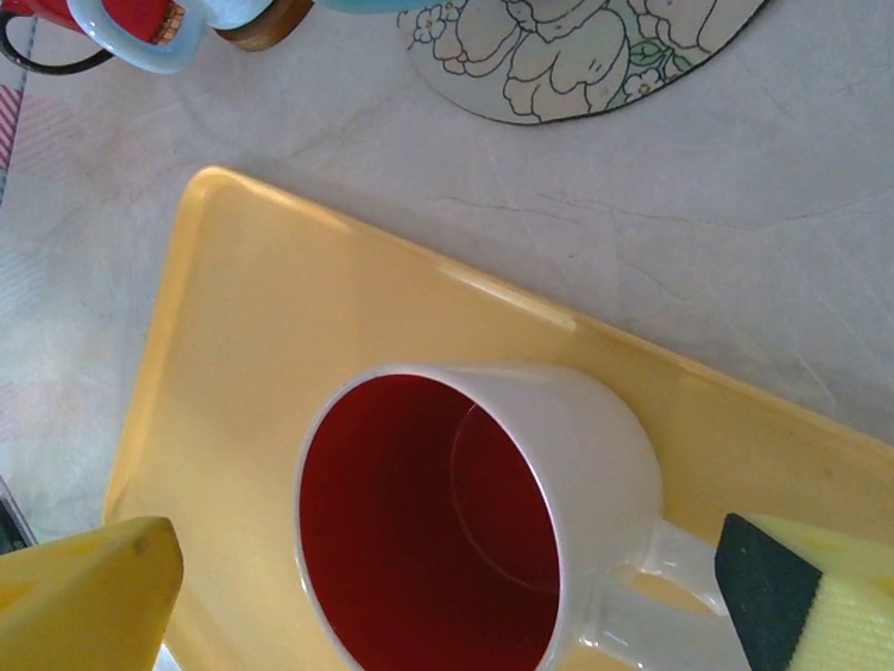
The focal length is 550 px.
1. If the cup near (479, 523) is towed to the right on screen, is it being pulled toward the red-lined mug near (141, 24)?
no
2. Going to the cup near (479, 523) after the red-lined mug near (141, 24), would the gripper head right or left?
right
3. One statement says the yellow tray near (287, 297) is right of the image centre; another says it is left. Which should be rejected, the second or the first?
the first
4. Using top-left origin pixel coordinates, which of the cup near (479, 523) or the red-lined mug near (141, 24) has the minimum vertical coordinate?
the red-lined mug
